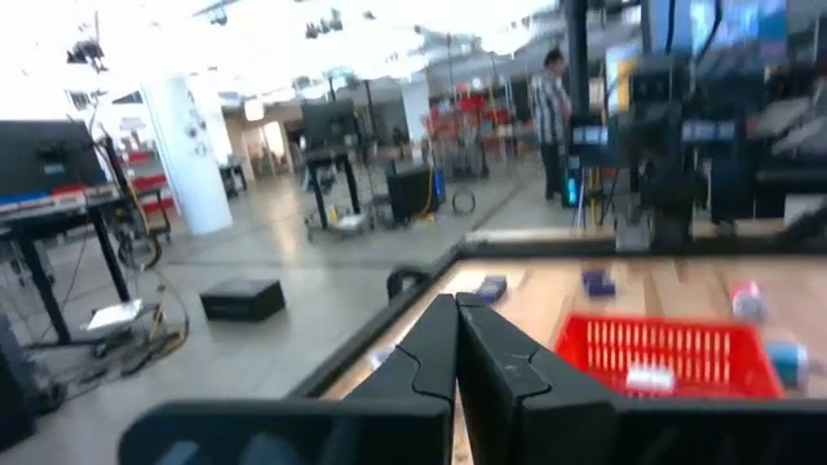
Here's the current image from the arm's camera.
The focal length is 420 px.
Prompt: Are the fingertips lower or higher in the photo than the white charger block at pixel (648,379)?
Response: Higher.

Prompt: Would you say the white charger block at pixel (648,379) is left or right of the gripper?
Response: Right.

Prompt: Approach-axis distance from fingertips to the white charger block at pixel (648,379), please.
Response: 7.6 inches.

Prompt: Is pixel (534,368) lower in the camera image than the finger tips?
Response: Yes.

